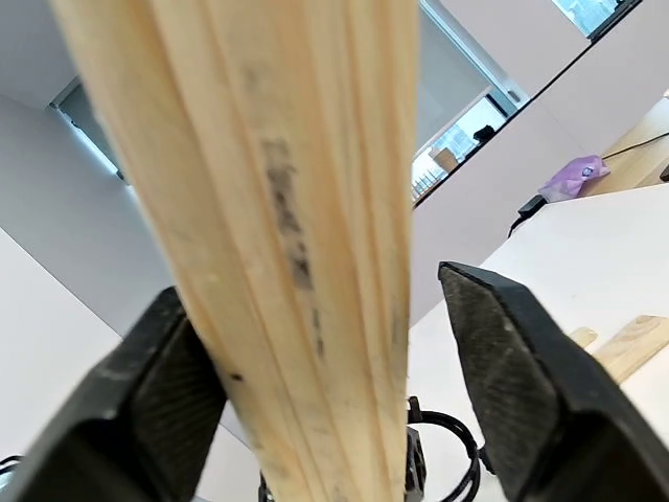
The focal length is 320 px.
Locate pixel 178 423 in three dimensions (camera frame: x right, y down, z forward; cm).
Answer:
(-3.1, 3.0, 6.0)

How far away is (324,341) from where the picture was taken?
0.064 meters

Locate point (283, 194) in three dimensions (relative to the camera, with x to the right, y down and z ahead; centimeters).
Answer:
(-0.9, -1.1, 5.1)

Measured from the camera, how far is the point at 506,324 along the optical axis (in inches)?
2.45

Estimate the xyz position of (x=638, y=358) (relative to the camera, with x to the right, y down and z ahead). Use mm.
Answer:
(301, 97, 318)

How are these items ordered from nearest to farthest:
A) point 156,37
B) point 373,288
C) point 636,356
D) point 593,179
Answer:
point 156,37 → point 373,288 → point 636,356 → point 593,179

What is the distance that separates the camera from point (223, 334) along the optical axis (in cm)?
6.4

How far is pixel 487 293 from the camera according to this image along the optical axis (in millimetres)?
70

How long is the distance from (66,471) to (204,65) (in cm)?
6.1

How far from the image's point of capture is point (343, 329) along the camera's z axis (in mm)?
64

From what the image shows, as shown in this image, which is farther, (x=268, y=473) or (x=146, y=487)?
(x=268, y=473)

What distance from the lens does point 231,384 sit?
71mm

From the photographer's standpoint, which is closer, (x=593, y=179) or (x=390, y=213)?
(x=390, y=213)

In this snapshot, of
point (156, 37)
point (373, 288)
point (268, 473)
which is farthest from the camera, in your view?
point (268, 473)

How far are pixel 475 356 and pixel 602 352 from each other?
15.31 inches

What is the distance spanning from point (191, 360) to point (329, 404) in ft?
0.102

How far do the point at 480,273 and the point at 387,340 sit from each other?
31 mm

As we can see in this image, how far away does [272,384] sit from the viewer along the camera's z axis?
6.9cm

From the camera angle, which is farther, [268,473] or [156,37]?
[268,473]

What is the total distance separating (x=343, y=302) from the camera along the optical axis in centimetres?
6.1

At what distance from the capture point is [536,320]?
0.061 metres

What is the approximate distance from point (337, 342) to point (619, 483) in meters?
0.048
